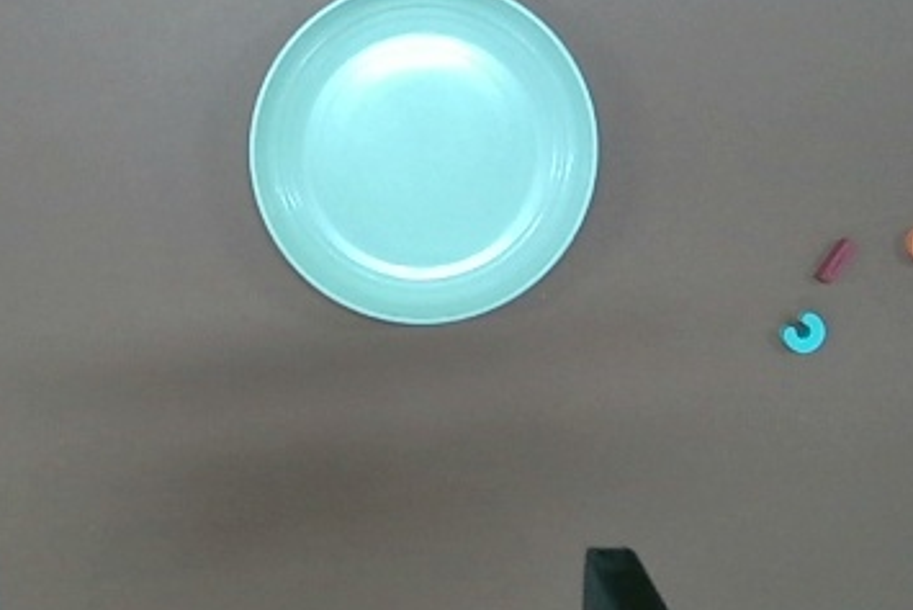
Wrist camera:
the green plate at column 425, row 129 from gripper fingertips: 43.5 cm
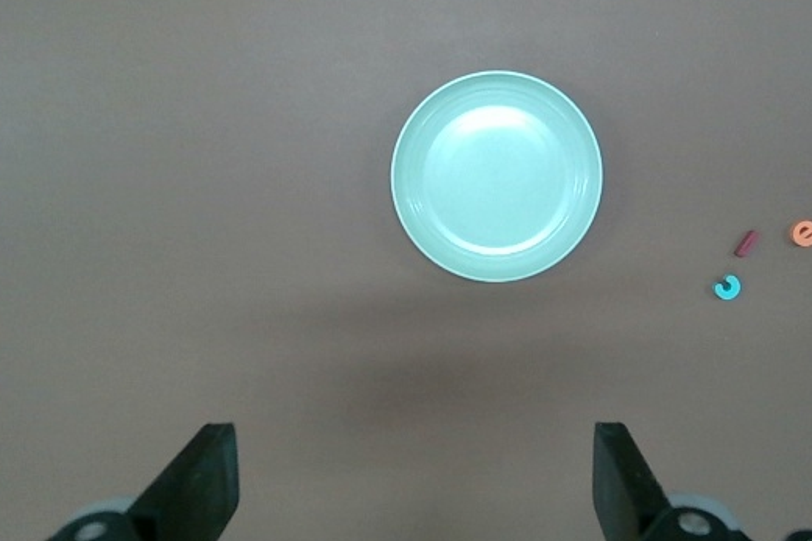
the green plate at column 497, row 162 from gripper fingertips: 43.5 cm
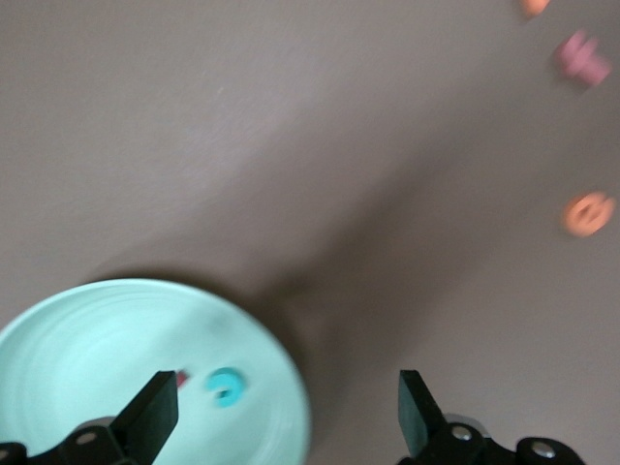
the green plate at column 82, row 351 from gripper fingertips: 15.1 cm
